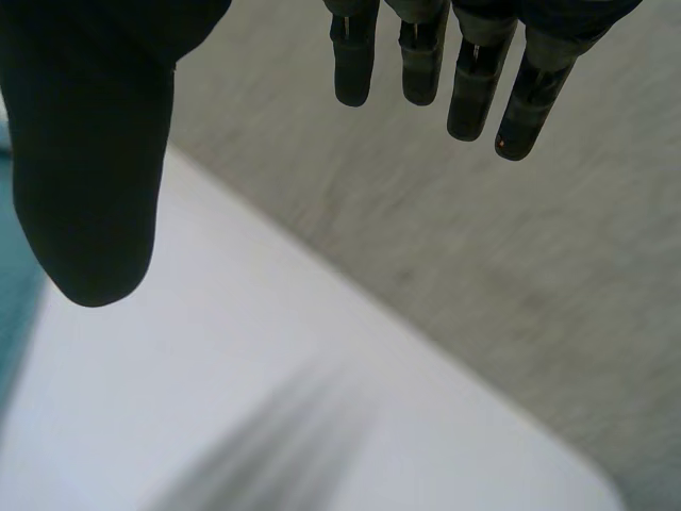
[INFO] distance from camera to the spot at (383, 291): 741 mm
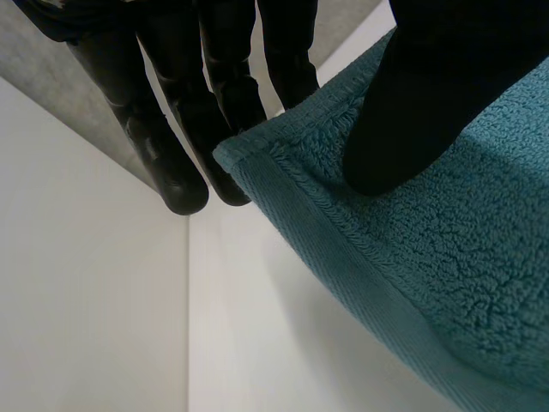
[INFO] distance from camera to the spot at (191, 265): 467 mm
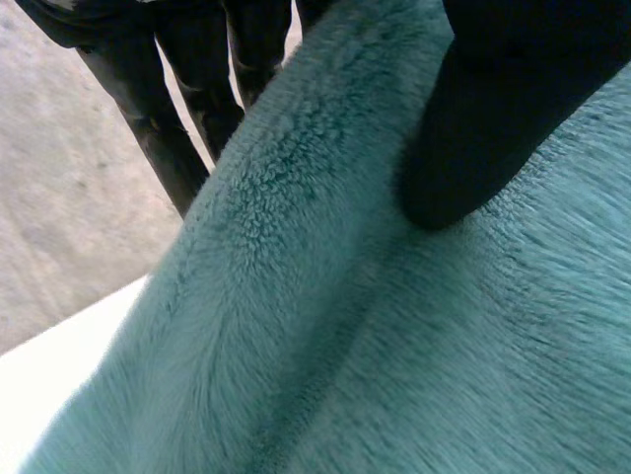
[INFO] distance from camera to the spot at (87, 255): 520 mm
